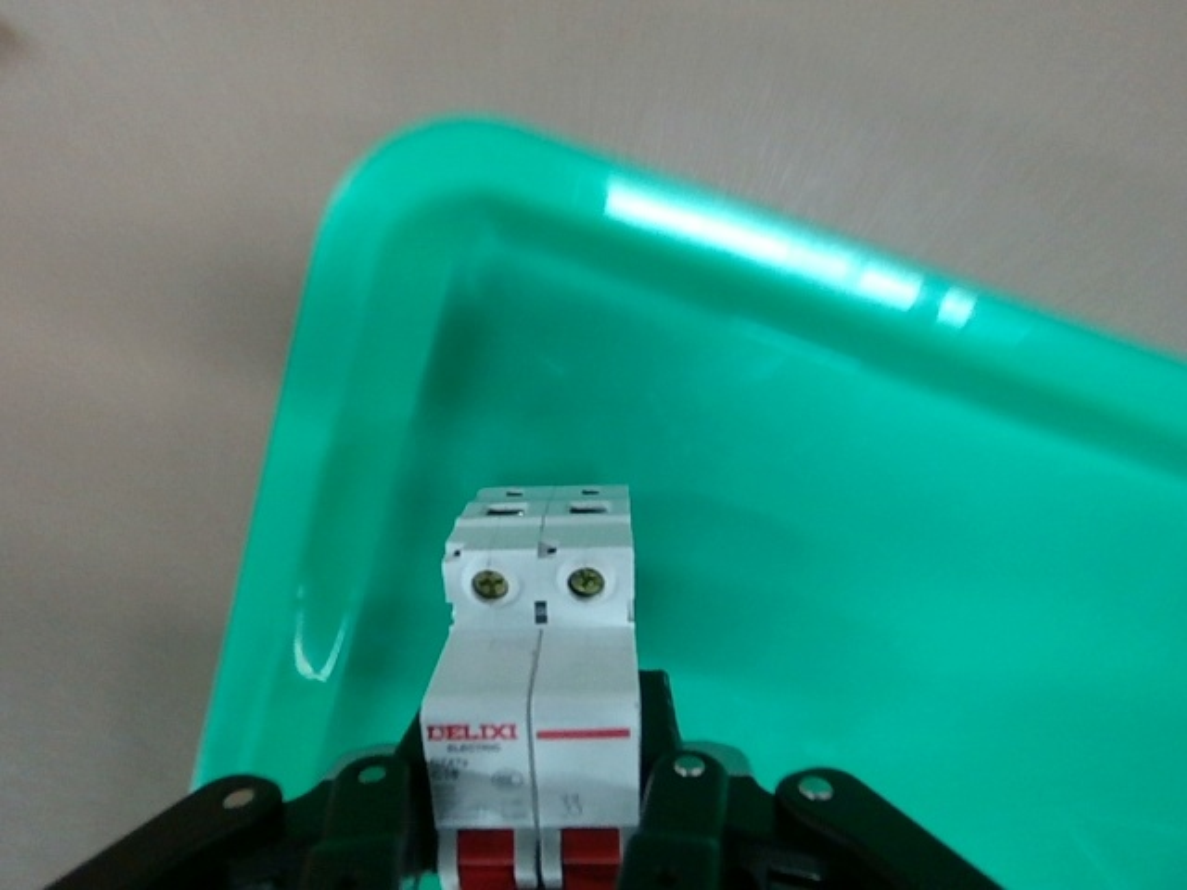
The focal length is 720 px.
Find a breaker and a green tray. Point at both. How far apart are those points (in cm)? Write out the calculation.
Breaker: at (529, 712), depth ≈ 11.8 cm
Green tray: at (909, 483), depth ≈ 19.1 cm
Offset in the image plane ≈ 10.1 cm
Depth offset = 19.1 - 11.8 = 7.3 cm
Total distance = √(offset in the image plane² + depth offset²) = √(10.1² + 7.3²) = 12.5 cm
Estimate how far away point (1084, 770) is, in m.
0.207
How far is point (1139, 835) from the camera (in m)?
0.211
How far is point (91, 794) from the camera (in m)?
0.238
